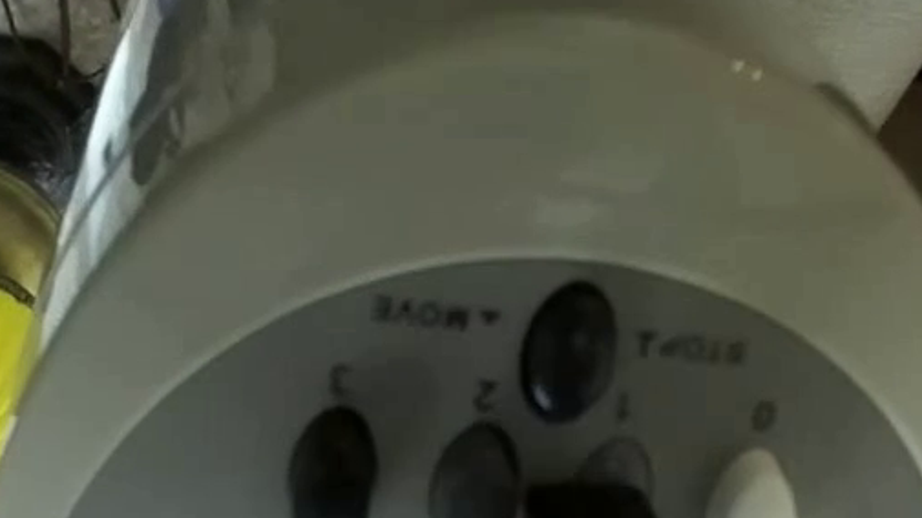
Point to a dark oval button, then give the depth in centimetres.

(x=568, y=352), 15.6 cm

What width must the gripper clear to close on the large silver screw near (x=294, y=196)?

Large silver screw not visible

